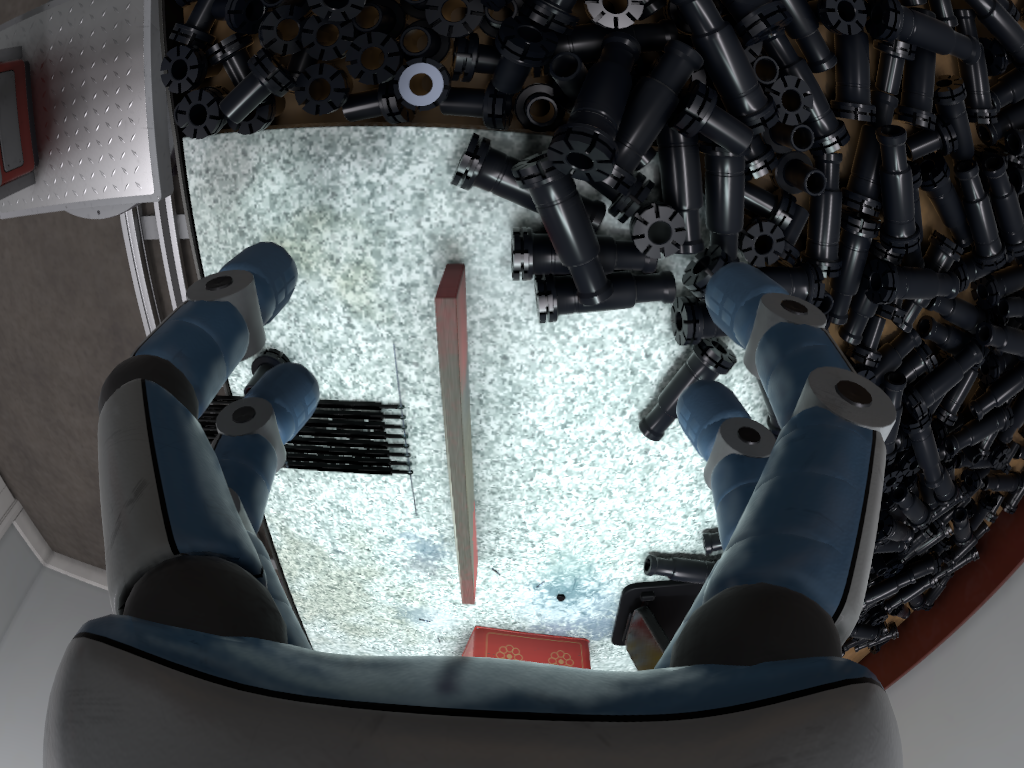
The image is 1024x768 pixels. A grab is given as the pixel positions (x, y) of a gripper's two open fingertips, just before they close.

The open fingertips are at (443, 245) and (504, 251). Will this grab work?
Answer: No

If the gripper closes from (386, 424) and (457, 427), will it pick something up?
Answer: No

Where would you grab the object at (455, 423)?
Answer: [[436, 455], [488, 456]]

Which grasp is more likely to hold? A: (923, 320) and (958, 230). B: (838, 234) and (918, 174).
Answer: B

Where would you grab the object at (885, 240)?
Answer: [[833, 257], [929, 182]]

